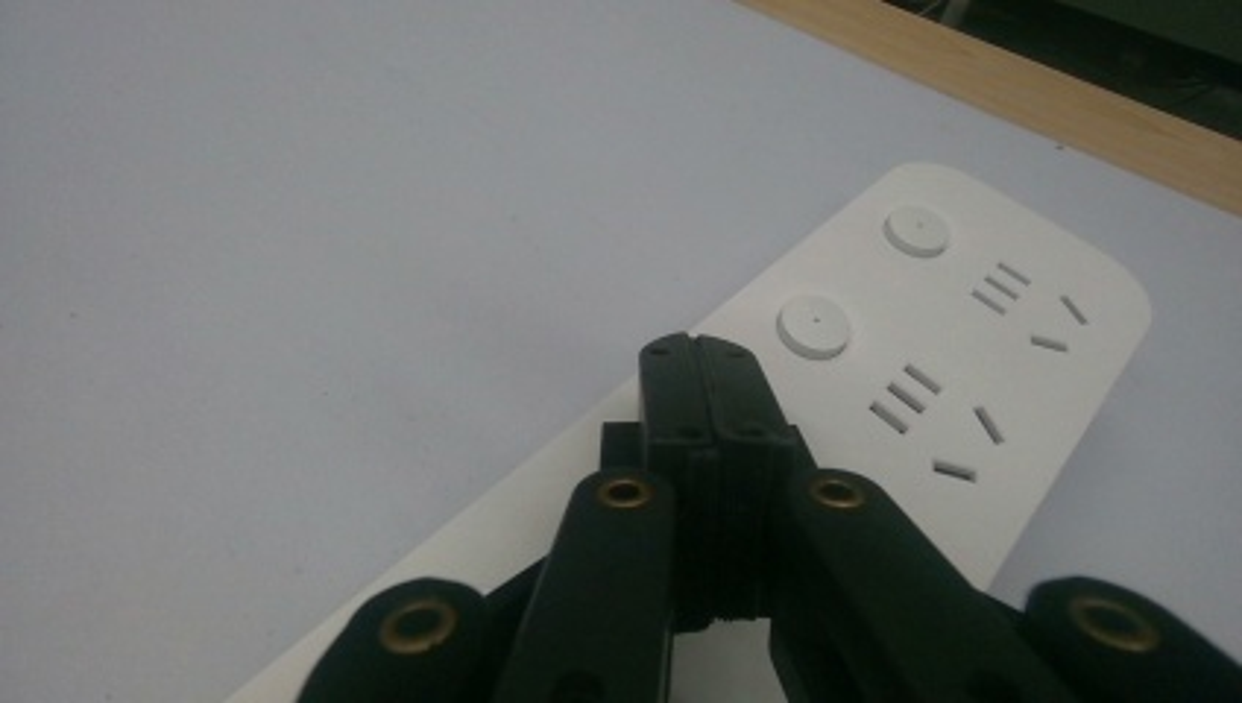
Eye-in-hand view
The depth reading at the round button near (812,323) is thirteen centimetres.
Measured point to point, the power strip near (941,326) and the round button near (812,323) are three centimetres apart.
